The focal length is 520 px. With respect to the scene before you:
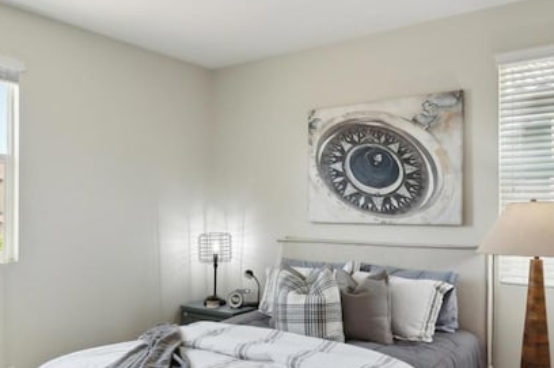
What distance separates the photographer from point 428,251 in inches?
135

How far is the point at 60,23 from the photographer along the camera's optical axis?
3.37m

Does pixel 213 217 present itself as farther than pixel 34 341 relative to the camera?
Yes

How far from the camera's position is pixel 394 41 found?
3668 millimetres

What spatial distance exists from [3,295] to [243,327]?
1.48 m

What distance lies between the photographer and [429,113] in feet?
11.4

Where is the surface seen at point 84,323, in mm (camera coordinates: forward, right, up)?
(3421, -1309, -952)

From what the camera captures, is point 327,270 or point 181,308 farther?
point 181,308

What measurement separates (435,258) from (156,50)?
8.38 ft

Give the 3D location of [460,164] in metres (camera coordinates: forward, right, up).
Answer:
(3.36, 1.16, 0.12)

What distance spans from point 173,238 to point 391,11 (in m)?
2.31

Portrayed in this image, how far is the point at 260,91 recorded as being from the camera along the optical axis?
4322mm

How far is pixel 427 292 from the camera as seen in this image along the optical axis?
3.03 metres

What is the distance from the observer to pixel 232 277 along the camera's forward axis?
14.4 ft

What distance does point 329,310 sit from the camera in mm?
2866

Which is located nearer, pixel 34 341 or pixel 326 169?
pixel 34 341

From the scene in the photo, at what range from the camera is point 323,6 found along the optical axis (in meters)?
3.24

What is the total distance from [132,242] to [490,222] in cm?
245

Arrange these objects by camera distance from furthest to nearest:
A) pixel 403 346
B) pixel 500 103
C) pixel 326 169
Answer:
pixel 326 169 > pixel 500 103 > pixel 403 346

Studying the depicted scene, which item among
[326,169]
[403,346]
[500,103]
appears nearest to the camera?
[403,346]

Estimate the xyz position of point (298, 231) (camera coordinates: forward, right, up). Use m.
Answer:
(4.04, 0.16, -0.37)

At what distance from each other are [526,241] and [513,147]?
2.70 ft

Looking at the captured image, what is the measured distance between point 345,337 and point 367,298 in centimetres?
25
